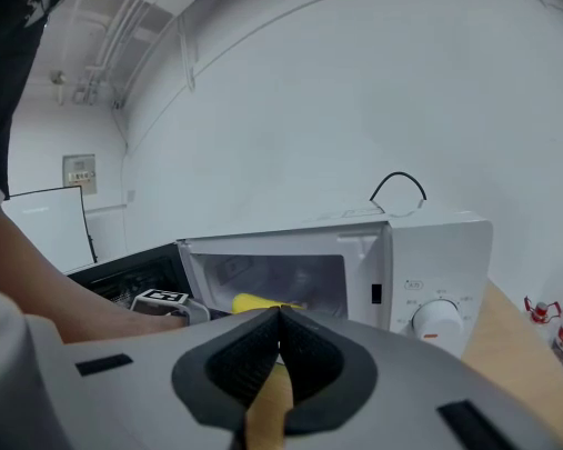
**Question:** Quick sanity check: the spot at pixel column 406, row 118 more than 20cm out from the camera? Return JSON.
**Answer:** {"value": true}

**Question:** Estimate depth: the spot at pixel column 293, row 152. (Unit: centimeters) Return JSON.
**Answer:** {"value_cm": 68.6}

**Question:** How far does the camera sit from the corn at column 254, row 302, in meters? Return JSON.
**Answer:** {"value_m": 0.290}

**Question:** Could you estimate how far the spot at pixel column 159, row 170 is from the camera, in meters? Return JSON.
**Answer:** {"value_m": 1.237}

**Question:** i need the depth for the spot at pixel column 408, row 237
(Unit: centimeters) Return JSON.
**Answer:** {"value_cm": 9.6}

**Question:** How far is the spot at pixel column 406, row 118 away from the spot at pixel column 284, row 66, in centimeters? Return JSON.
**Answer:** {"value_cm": 59.2}

